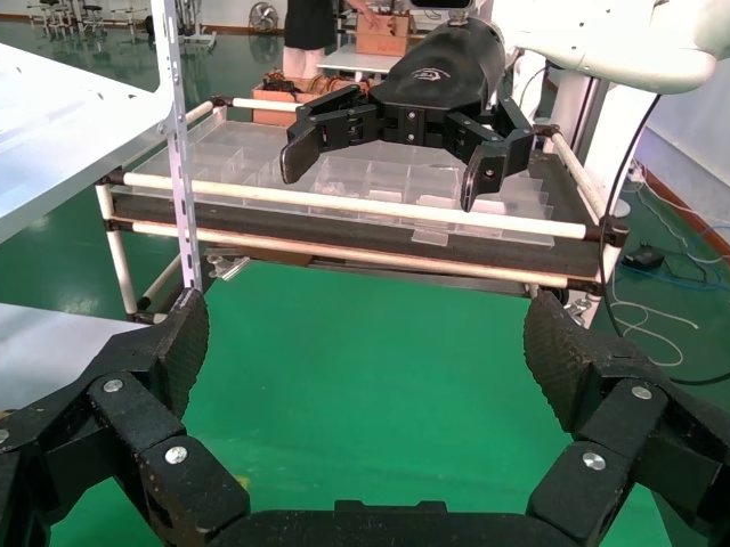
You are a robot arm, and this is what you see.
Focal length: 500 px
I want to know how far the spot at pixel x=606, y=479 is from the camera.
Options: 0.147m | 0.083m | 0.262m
0.083m

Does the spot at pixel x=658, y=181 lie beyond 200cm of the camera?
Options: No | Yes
Yes

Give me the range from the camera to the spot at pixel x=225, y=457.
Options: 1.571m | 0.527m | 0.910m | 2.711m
0.527m

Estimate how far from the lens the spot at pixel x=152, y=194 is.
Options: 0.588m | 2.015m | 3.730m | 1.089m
1.089m

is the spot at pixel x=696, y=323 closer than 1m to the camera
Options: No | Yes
No

